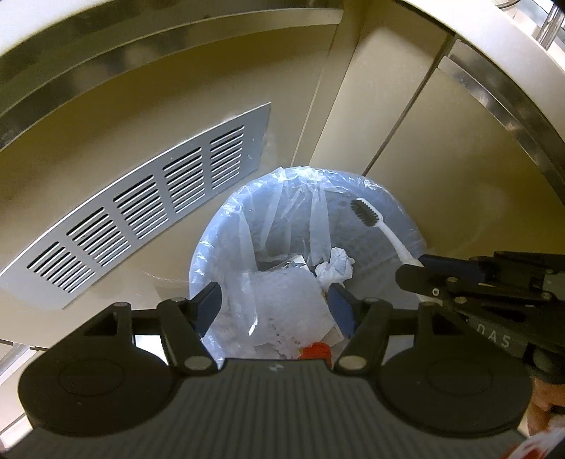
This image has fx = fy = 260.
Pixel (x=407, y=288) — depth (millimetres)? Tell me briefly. That's 164 mm.
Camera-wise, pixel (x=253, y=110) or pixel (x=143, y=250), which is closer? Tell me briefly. Pretty sure it's pixel (x=253, y=110).
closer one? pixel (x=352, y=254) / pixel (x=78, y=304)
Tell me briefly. Pixel (x=78, y=304) is closest.
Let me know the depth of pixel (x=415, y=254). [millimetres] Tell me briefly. 266 mm from the camera.
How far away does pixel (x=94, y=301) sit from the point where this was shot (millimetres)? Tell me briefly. 194 mm or so.
